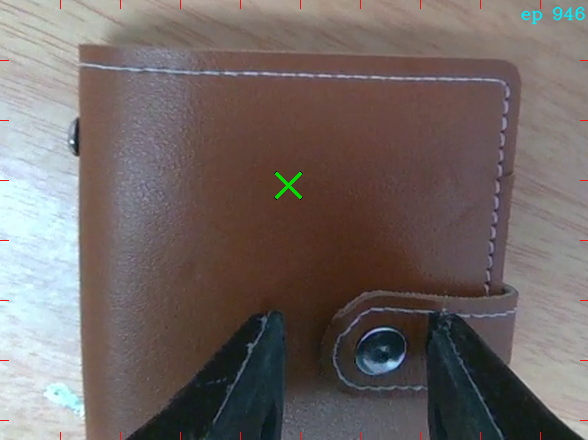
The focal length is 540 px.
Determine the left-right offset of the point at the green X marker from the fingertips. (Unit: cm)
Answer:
left 1.1
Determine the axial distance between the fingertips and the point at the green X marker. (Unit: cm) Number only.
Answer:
0.8
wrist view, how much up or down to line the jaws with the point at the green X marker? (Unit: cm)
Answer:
up 2.8
